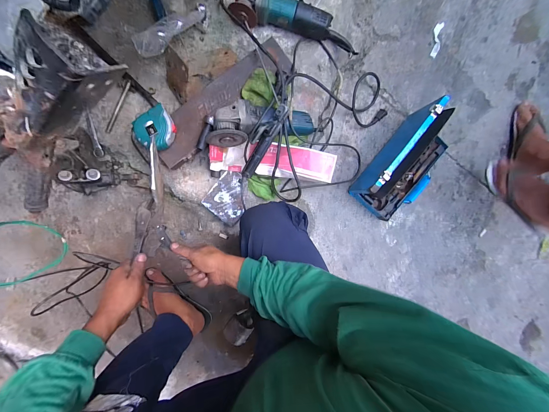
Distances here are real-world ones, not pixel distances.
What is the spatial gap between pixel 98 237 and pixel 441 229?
1.134 metres

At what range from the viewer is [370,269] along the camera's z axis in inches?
31.24

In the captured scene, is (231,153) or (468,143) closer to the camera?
(231,153)

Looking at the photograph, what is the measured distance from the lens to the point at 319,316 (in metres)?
0.372

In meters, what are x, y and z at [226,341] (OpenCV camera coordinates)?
(-0.154, 0.438, 0.756)

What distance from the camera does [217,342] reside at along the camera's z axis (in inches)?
29.84

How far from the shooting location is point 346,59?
722 millimetres

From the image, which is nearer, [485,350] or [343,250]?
[485,350]

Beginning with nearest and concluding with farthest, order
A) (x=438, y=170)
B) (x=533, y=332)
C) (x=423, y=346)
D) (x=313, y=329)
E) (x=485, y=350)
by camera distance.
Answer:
(x=485, y=350) → (x=423, y=346) → (x=313, y=329) → (x=438, y=170) → (x=533, y=332)

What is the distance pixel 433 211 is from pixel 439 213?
2.9 centimetres

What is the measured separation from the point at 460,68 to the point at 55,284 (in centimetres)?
149.4

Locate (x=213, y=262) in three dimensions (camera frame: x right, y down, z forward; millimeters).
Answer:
(-121, 112, 462)

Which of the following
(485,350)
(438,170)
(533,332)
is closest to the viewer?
(485,350)

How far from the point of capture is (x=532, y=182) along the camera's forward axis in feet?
2.249

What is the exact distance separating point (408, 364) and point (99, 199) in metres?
0.807

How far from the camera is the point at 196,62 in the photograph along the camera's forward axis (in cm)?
64.2

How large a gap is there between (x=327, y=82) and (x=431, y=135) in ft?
1.080

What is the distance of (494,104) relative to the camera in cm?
84.3

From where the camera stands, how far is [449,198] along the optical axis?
82.9 centimetres

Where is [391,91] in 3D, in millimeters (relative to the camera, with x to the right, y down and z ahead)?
(385, -376, 765)

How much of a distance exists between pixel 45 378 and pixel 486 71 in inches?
53.92

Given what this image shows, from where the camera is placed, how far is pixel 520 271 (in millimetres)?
909

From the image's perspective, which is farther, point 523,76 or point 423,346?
point 523,76
